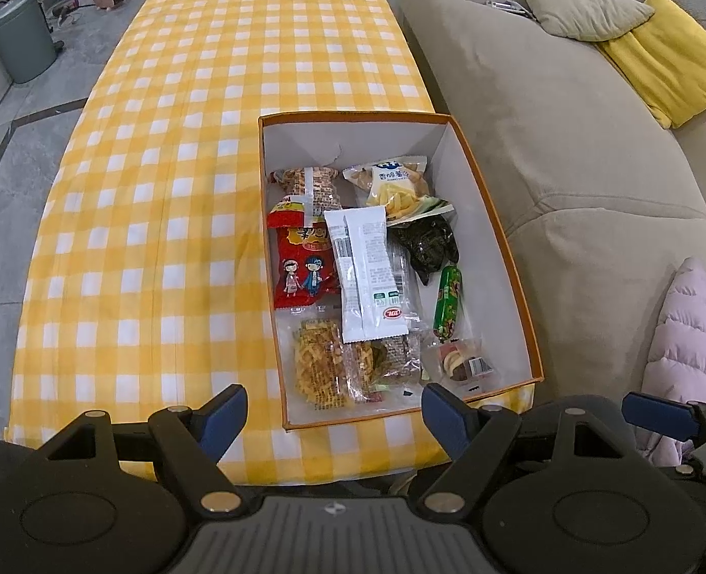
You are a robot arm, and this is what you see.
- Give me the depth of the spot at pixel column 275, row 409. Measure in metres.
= 0.358
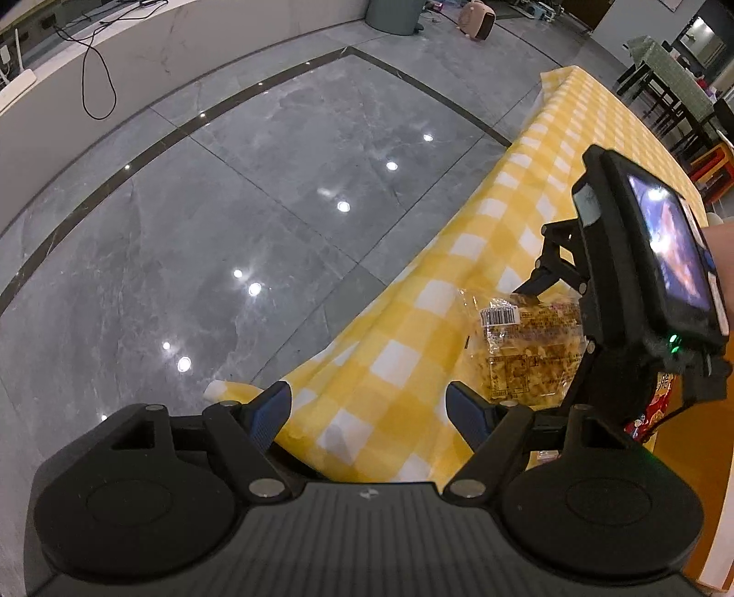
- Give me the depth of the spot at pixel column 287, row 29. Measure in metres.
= 0.993
